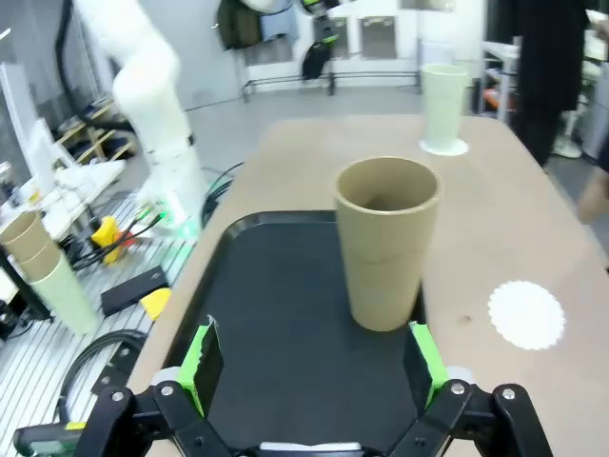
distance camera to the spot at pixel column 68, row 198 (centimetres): 84
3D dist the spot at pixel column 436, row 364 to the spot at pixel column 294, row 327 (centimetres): 27
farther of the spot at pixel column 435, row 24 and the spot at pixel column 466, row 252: spot at pixel column 435, row 24
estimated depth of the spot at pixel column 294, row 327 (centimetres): 36
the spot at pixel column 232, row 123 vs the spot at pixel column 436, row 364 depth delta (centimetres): 318
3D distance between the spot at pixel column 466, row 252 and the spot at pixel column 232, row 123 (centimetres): 325
